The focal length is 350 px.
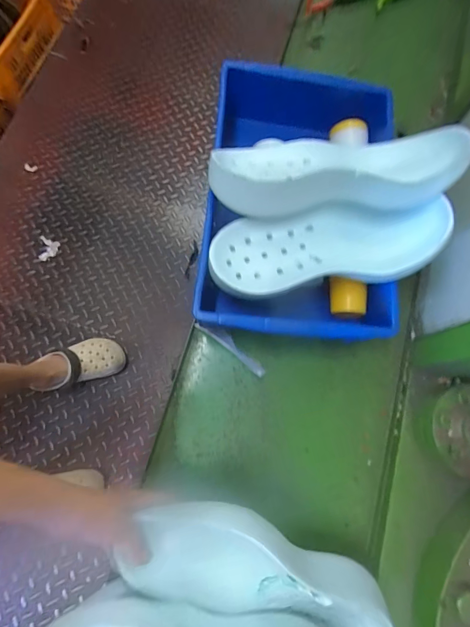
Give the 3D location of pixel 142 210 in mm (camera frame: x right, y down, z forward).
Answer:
(-283, -316, 1082)

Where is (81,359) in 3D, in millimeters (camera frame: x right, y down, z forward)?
(-387, 115, 883)

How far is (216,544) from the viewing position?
0.389 m

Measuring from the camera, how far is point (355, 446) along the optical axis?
0.529 meters

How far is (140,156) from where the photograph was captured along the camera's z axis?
116.6 centimetres

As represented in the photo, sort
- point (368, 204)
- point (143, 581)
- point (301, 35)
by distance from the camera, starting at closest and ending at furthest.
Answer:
point (143, 581) → point (368, 204) → point (301, 35)

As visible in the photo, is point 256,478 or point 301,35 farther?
point 301,35

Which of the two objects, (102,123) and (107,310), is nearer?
(107,310)

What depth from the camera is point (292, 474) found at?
526mm

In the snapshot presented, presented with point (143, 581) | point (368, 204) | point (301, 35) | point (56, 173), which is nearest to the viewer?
point (143, 581)

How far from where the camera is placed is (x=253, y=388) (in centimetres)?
54.7

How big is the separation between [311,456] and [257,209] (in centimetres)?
36.6

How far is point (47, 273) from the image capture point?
100.6 cm

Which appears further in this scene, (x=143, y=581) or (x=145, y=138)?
(x=145, y=138)

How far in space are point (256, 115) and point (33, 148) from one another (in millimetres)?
860

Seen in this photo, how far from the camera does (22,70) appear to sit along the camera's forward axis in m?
1.584

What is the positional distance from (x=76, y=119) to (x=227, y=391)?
3.820ft

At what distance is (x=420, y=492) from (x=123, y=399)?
705 millimetres

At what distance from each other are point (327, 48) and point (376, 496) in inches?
38.90

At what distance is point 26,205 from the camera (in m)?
1.079

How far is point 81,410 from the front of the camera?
91.9 centimetres

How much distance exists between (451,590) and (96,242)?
1.061 metres

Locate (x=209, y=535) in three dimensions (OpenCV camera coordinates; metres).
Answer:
(-0.029, 0.247, 0.391)
